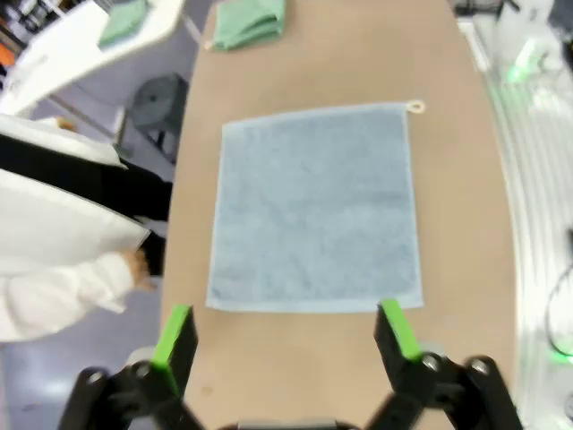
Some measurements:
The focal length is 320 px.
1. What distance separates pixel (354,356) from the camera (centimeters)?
44.7 centimeters.
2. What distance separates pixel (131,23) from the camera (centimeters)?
The depth is 78.9 centimeters.
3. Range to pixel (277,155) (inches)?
I'd estimate 22.0 inches.
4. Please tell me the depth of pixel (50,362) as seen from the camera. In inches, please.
Approximately 68.3 inches.
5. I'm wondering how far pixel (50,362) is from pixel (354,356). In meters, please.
Looks like 2.347 meters.
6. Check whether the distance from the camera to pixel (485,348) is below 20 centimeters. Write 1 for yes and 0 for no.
0
